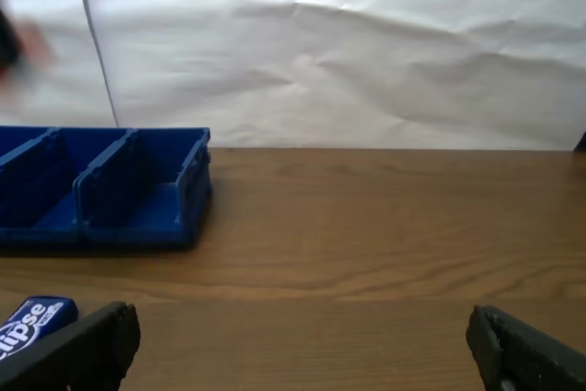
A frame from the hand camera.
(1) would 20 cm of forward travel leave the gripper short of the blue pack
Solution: No
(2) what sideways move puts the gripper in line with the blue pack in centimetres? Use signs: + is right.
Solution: -20
